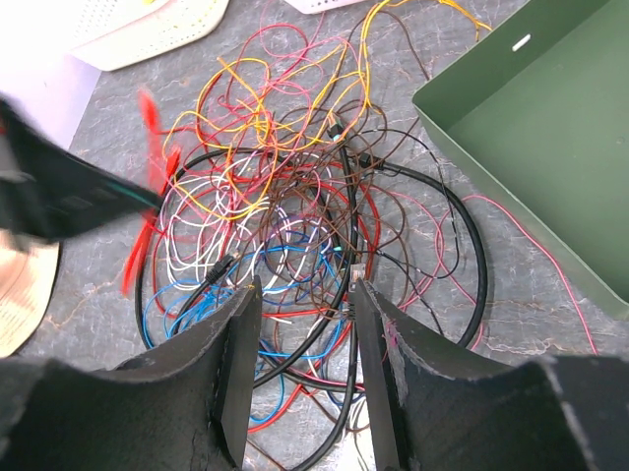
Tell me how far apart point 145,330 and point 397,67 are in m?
0.387

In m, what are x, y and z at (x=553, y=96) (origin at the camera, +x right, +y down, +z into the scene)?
(0.186, -0.108, 0.297)

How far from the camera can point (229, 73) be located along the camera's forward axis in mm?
509

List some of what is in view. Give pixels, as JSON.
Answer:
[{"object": "cables", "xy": [295, 206]}]

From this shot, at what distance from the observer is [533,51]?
0.301 meters

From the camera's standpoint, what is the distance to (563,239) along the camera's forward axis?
26.4 centimetres

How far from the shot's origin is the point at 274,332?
35.0 cm

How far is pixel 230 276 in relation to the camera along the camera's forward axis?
1.279ft

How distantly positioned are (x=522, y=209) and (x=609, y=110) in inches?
4.67

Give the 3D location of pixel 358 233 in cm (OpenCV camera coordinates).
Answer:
(3.8, -0.2, 33.1)

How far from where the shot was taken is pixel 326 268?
0.340 meters

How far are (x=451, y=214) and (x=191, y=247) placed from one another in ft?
0.931

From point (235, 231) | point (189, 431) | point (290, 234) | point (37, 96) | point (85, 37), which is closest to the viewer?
point (189, 431)

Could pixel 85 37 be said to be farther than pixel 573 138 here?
Yes

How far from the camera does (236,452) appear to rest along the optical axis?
99 millimetres

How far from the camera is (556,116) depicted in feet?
0.955

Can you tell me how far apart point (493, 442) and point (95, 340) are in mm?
529

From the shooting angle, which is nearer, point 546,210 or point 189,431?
point 189,431
